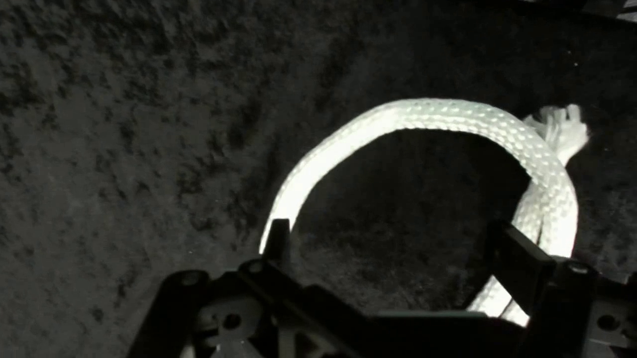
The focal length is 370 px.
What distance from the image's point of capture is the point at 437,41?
16.9 centimetres

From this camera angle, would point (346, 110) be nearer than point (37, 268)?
Yes

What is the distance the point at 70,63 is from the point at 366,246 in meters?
0.180

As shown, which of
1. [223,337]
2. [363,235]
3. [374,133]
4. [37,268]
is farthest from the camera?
[37,268]

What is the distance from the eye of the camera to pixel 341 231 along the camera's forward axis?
0.652 ft

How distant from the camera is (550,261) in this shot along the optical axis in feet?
0.406

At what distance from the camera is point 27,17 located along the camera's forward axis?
182mm

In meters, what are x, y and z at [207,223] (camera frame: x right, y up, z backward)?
(-0.063, -0.024, -0.204)

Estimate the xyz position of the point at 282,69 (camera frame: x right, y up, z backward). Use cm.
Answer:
(-1.8, 5.5, -17.9)

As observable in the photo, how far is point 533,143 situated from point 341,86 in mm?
91

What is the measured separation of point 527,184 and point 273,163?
129 millimetres

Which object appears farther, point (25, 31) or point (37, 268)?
point (37, 268)

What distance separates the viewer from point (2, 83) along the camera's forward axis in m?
0.191

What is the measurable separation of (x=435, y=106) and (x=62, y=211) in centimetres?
21.0

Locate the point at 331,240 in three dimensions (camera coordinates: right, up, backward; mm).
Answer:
(6, -33, -201)

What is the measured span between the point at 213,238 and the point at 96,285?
0.082m

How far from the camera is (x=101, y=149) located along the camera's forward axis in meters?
0.197

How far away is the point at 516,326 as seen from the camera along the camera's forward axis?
0.302 feet

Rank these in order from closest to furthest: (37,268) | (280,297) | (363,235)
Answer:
(280,297) < (363,235) < (37,268)

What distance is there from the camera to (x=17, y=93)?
0.192m

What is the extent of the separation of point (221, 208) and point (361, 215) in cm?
7.7

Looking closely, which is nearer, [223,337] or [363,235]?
[223,337]

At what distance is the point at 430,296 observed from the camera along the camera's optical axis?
8.09 inches
